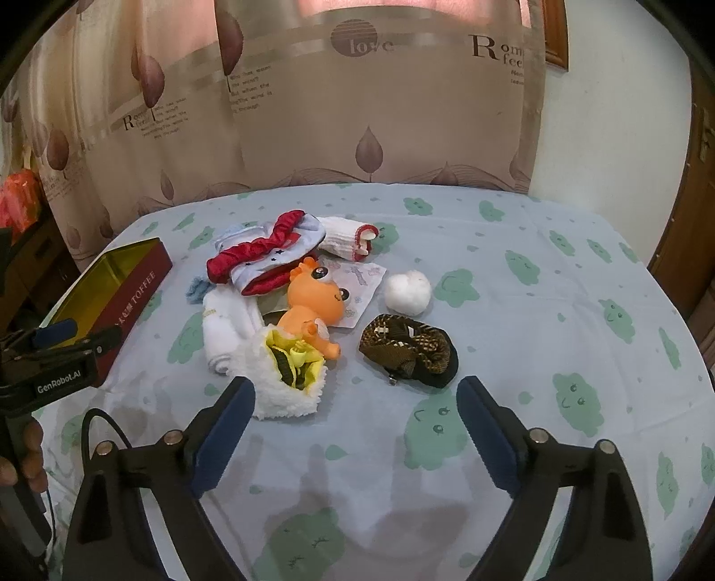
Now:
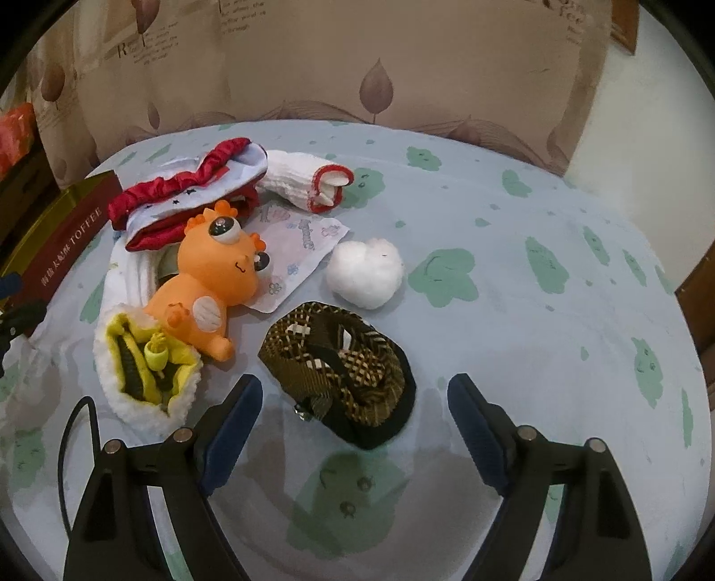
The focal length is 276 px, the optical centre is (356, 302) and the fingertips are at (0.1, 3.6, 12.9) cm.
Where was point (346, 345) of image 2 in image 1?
[411, 333]
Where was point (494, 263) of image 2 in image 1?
[487, 273]
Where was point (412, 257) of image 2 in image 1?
[432, 280]
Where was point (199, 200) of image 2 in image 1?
[289, 257]
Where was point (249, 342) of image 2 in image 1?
[343, 347]
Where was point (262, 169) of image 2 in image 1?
[323, 233]
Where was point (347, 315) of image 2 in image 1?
[405, 319]
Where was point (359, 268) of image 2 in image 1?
[407, 289]
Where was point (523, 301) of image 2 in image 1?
[511, 294]
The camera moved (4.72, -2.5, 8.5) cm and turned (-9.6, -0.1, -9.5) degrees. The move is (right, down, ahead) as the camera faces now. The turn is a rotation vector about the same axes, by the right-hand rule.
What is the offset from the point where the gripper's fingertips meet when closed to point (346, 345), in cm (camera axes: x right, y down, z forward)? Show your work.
Same point in image 1: (411, 333)
Lens distortion: small
Corrected for the turn = (411, 333) rotated by (9.6, 0.1, 9.5) degrees = (409, 295)
Parallax in x = 409 − 346 = 63 px
Pixels from centre = 409 − 356 = 53 px
Depth = (focal length × move right − pixels from centre × move ahead) ÷ parallax = (276 × 4.72 − 53 × 8.5) ÷ 63 = (1302.72 − 450.5) ÷ 63 = 852.22 ÷ 63 = 13.5 cm
Right of the camera = (x − centre x) × depth ÷ focal length = (346 − 356) × 13.5 ÷ 276 = -0.5 cm
Down from the camera = (y − centre y) × depth ÷ focal length = (345 − 302) × 13.5 ÷ 276 = 2.1 cm
From the fingertips = (right, down, depth) − fingertips = (-0.5, 2.1, 13.5) − (0.1, 3.6, 12.9) = (-0.6, -1.5, 0.6) cm
Between the fingers? maybe
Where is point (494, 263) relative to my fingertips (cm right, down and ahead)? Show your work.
Same point in image 1: (487, 273)
Lens distortion: too large to triangulate
Estimated depth ≈ 19.4 cm
Right of the camera ≈ 10.7 cm
Down from the camera ≈ -3.0 cm
From the fingertips = (right, down, depth) − fingertips = (10.7, -3.0, 19.4) − (0.1, 3.6, 12.9) = (10.6, -6.6, 6.5) cm
Between the fingers? no
